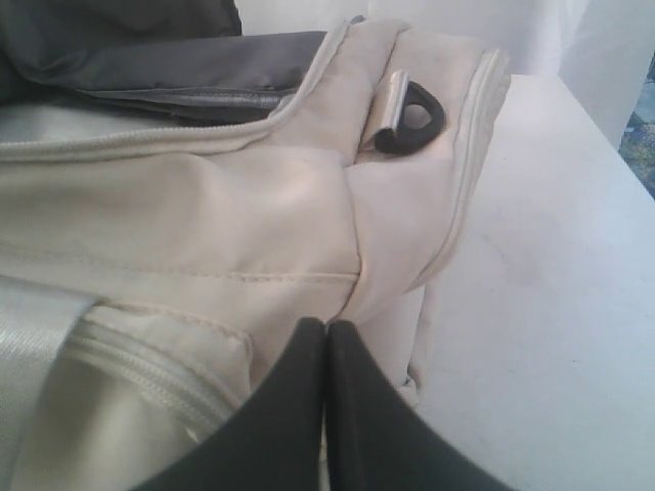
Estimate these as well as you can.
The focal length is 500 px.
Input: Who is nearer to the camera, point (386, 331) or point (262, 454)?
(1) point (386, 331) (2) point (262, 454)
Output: 2
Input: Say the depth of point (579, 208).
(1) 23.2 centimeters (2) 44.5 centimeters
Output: 2
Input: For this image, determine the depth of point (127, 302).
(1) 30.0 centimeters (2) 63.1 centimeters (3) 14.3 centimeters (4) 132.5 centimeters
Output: 3
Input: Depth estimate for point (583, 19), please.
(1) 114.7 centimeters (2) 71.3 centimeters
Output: 2
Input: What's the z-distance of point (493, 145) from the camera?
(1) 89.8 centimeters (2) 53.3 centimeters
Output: 2
